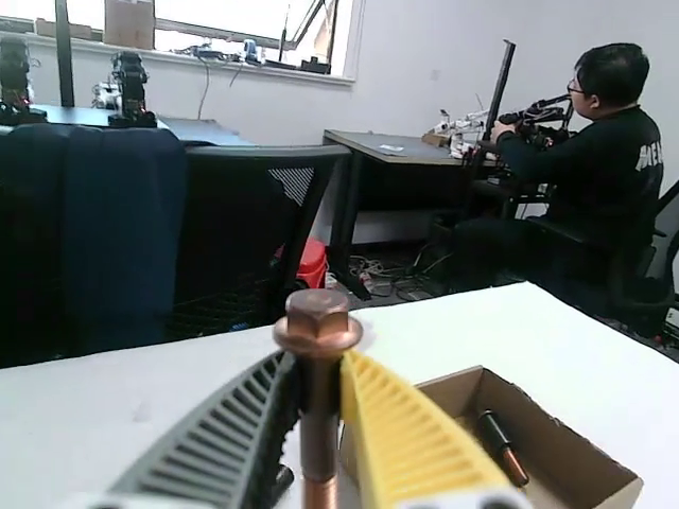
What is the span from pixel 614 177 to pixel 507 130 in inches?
22.82

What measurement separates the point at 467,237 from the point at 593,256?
1.860 feet

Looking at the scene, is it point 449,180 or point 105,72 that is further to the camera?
point 449,180

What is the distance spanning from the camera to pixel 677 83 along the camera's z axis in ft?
7.504

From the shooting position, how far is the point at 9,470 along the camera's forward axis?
35.5 centimetres

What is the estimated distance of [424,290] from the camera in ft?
8.210

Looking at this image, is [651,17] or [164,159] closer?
[164,159]

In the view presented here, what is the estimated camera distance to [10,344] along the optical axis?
0.620 metres

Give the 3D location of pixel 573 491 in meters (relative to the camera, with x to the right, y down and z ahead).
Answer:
(0.186, 0.190, 0.385)

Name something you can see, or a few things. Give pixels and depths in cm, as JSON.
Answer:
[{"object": "copper bolt", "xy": [316, 404], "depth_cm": 12.1}]

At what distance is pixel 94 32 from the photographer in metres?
2.038

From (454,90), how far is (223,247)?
256.6cm

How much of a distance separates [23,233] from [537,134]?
2.025 metres

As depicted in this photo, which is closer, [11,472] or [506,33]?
[11,472]

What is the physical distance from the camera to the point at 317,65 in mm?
2562

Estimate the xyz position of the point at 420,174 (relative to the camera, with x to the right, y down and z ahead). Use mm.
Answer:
(462, -471, 2786)

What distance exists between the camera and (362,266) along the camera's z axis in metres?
2.741

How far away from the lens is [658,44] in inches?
93.09
